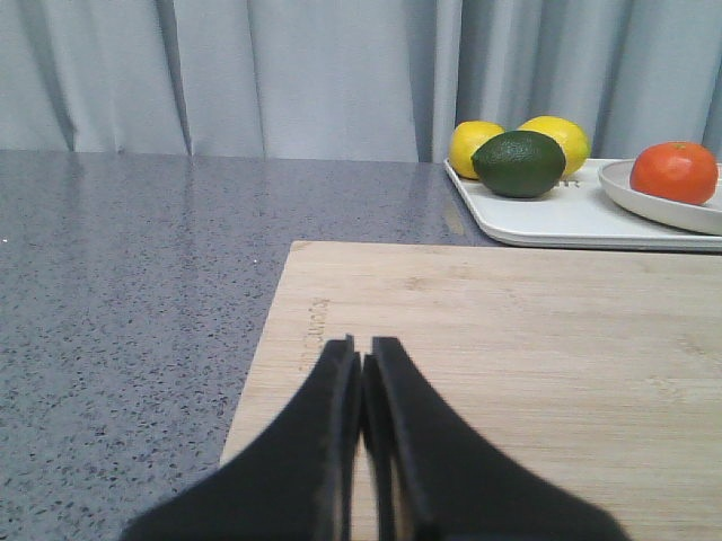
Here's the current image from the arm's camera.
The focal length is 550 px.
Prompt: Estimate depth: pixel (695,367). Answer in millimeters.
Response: around 258 mm

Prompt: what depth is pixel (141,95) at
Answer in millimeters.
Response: around 640 mm

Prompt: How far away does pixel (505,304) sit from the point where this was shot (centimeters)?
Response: around 31.0 cm

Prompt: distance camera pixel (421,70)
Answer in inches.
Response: around 25.9 in

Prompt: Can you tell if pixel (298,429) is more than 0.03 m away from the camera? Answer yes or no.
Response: yes

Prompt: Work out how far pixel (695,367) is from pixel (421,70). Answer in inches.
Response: around 19.1 in

